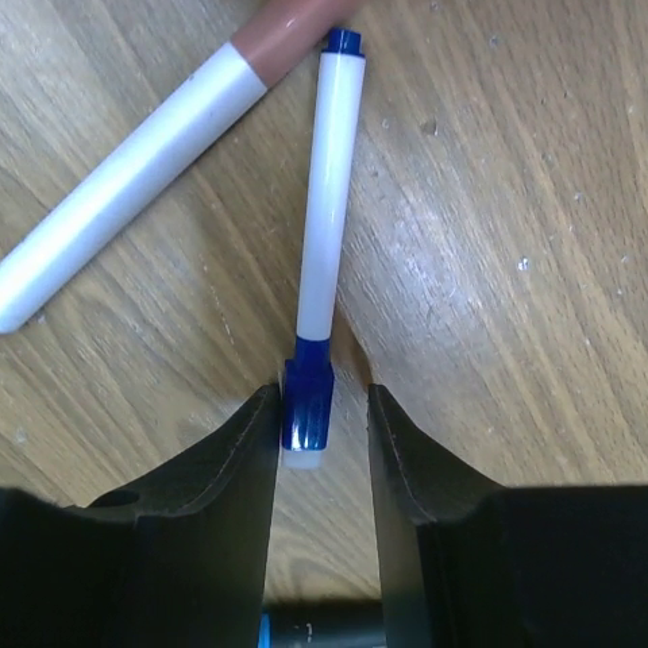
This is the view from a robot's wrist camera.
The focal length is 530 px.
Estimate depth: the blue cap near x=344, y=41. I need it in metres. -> 0.112 m
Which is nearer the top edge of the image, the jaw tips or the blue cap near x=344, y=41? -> The blue cap near x=344, y=41
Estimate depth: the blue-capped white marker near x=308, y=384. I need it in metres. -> 0.139 m
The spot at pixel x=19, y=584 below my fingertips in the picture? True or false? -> True
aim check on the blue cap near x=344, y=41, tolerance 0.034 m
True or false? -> False
